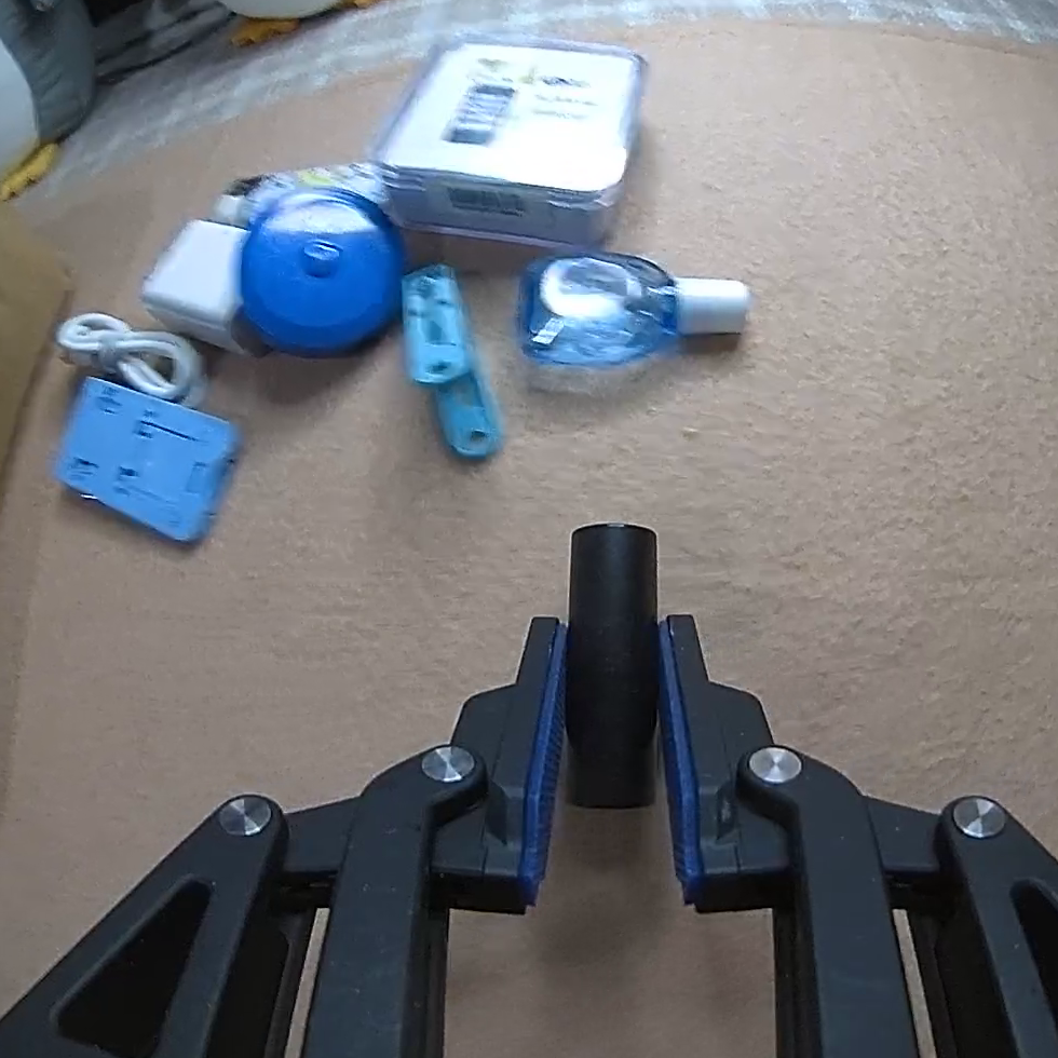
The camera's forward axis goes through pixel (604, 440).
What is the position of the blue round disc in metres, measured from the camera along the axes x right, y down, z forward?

(-0.078, -0.056, 0.163)

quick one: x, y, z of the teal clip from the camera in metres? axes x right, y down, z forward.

(-0.042, -0.034, 0.154)

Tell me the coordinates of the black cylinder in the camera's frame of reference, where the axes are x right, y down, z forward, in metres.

(0.000, 0.031, 0.114)

